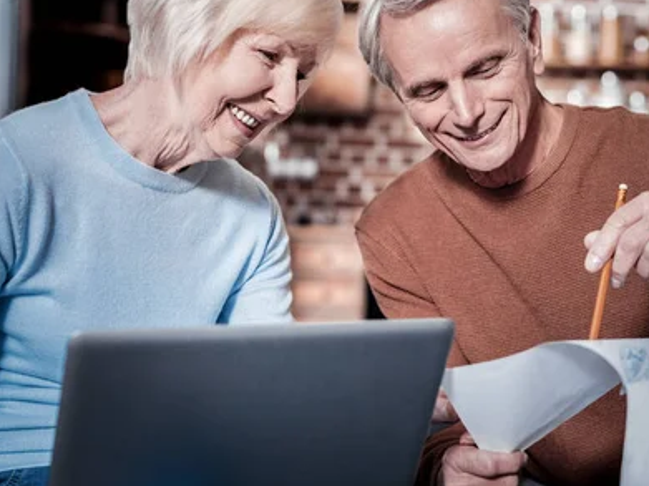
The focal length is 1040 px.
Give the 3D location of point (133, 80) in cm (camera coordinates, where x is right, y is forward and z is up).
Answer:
(-25, 138, 21)

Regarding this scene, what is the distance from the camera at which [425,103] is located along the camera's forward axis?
4.96ft

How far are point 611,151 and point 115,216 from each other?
76 cm

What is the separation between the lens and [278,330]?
0.88 meters

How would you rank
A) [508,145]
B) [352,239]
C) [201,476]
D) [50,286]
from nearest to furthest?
[201,476] < [50,286] < [508,145] < [352,239]

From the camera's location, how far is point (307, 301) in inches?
200

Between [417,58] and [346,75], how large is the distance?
4.23 meters

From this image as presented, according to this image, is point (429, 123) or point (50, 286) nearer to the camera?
point (50, 286)

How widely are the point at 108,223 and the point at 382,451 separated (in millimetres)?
501

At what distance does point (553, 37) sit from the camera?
5.74 metres

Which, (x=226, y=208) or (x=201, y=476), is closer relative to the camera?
(x=201, y=476)

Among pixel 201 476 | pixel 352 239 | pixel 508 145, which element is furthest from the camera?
pixel 352 239

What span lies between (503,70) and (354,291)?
11.9ft

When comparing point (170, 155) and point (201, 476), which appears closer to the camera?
point (201, 476)

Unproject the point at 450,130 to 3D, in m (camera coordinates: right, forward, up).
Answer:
(0.18, 1.51, 0.16)

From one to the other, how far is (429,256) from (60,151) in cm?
61

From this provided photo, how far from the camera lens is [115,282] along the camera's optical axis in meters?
1.32

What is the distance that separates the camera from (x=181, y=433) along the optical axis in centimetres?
92

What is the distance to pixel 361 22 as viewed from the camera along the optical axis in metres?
1.57

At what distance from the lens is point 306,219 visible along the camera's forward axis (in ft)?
18.9

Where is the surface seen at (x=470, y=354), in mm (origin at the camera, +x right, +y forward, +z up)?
(224, 1593, -171)

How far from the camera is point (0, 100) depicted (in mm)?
2497

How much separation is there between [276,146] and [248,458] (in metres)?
4.98
